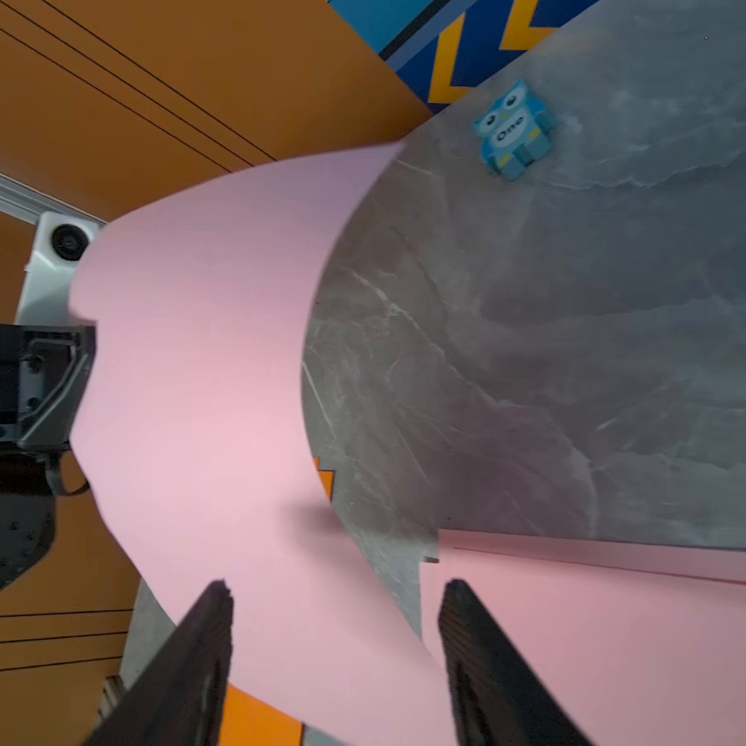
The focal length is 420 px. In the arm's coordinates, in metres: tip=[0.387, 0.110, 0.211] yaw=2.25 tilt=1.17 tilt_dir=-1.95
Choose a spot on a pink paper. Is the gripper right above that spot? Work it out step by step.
Pink paper: at (667, 659)
Where the gripper would land: (638, 599)
Gap right in the image: about 0.005 m
Gap up in the image: about -0.024 m
Image right, in the arm's axes = (cos(yaw), sin(yaw)) = (cos(2.25), sin(2.25)) = (-0.628, 0.778)
Image up, in the arm's axes = (-sin(yaw), cos(yaw)) = (-0.778, -0.628)
Move = gap right * image right + gap up * image up = 0.005 * (-0.628, 0.778) + (-0.024) * (-0.778, -0.628) = (0.016, 0.019) m
Goal = tip + move = (0.387, 0.110) + (0.016, 0.019) = (0.403, 0.129) m
Length of the move = sqrt(0.016^2 + 0.019^2) = 0.025 m
Lined up (within 0.02 m)? 0.025 >= 0.02, so no
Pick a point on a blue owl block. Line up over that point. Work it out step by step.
Blue owl block: at (513, 128)
Where the gripper would land: (638, 599)
Gap right in the image: about 0.007 m (as if seen from straight overhead; perspective puts the point's pixel left of the landing spot)
Gap up in the image: about 0.310 m
Image right, in the arm's axes = (cos(yaw), sin(yaw)) = (cos(2.25), sin(2.25)) = (-0.628, 0.778)
Image up, in the arm's axes = (-sin(yaw), cos(yaw)) = (-0.778, -0.628)
Move = gap right * image right + gap up * image up = 0.007 * (-0.628, 0.778) + 0.310 * (-0.778, -0.628) = (-0.246, -0.189) m
Goal = tip + move = (0.387, 0.110) + (-0.246, -0.189) = (0.141, -0.079) m
Length of the move = sqrt((-0.246)^2 + (-0.189)^2) = 0.310 m
Already lined up (within 0.02 m)? 0.310 >= 0.02, so no
